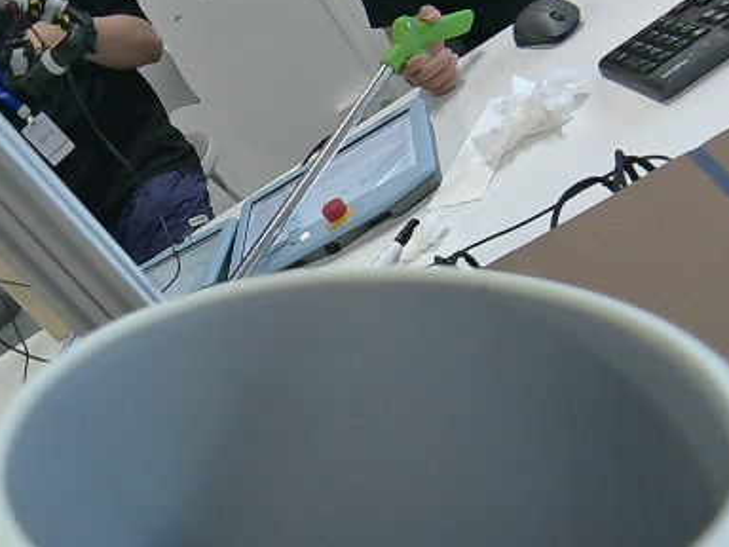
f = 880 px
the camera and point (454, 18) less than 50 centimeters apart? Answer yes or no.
No
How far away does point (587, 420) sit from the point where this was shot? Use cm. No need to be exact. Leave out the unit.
13
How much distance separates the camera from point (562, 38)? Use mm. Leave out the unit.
1129
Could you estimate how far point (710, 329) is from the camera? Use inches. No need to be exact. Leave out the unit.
20
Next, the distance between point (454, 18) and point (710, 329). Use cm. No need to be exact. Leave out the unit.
81
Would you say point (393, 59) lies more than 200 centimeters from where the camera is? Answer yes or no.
No
